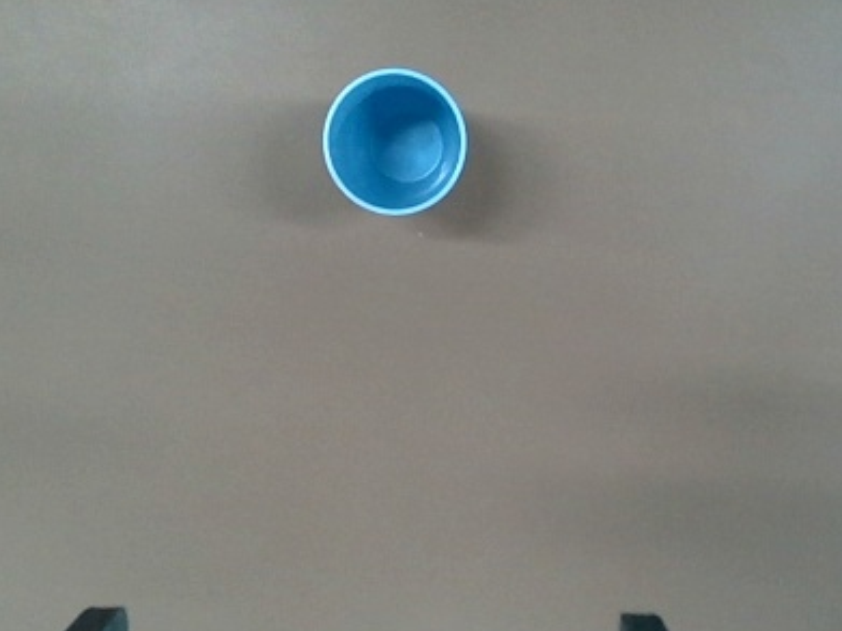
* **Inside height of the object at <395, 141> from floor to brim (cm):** 10.2 centimetres
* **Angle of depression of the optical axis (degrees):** 79°
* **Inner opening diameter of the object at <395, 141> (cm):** 7.0 centimetres
